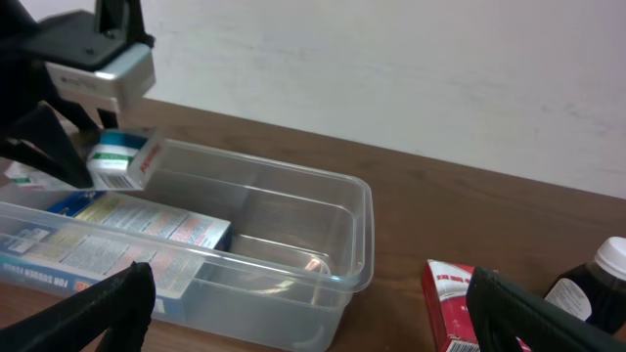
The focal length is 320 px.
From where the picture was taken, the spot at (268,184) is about 32 cm away.
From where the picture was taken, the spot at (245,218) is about 34 cm away.
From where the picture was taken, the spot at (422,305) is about 31 cm away.
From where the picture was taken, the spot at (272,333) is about 24 cm away.
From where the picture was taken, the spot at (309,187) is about 31 cm away.
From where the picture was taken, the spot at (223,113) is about 64 cm away.
